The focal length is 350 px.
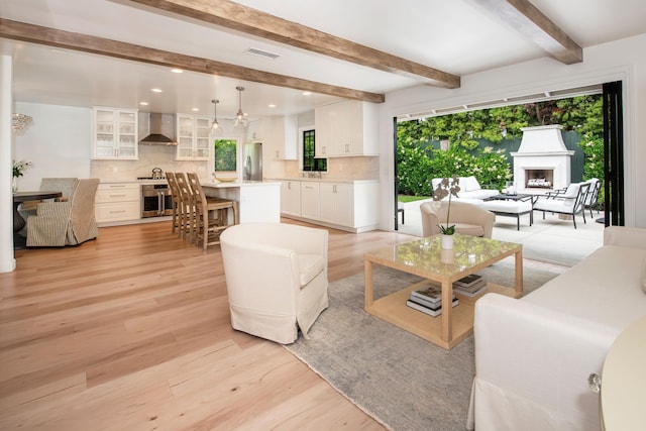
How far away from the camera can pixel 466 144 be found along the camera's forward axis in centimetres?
1087

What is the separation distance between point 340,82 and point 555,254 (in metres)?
3.78

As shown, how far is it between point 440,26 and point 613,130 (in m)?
2.16

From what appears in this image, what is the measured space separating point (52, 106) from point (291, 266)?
7.14 metres

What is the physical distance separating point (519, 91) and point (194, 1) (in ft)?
12.8

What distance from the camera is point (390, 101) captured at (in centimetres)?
609

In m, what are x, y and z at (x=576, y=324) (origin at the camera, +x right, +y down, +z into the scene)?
(0.82, 0.35, 1.14)

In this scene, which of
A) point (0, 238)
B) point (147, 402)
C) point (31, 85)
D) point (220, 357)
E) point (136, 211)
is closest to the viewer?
point (147, 402)

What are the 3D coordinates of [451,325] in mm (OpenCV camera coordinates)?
(837, 715, 2301)

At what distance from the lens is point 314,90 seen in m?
5.25

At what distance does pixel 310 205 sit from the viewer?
7.19 metres

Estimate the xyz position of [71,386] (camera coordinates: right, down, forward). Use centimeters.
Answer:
(-132, 90, 186)

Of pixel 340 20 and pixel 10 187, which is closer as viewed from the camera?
pixel 340 20

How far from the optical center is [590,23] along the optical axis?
3242mm

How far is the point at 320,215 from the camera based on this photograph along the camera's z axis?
6938 millimetres

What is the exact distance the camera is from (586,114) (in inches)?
333

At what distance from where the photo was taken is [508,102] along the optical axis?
16.1 ft

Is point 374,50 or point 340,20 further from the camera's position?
point 374,50

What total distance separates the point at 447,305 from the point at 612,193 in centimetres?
295

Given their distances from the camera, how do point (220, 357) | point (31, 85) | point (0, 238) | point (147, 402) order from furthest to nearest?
point (31, 85) → point (0, 238) → point (220, 357) → point (147, 402)

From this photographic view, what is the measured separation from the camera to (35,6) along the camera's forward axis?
9.30 feet

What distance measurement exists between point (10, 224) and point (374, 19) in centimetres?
444

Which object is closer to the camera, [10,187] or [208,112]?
[10,187]
